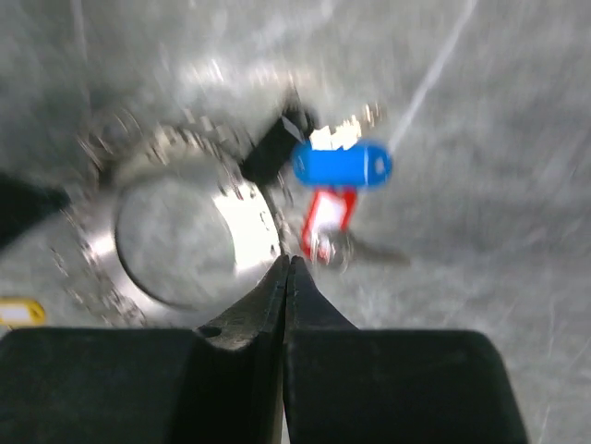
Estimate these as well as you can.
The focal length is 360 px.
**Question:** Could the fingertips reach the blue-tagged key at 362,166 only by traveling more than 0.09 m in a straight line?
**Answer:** No.

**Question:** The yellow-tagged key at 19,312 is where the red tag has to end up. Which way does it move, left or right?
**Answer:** Left.

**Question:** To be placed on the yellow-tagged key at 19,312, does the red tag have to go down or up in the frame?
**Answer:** Down.

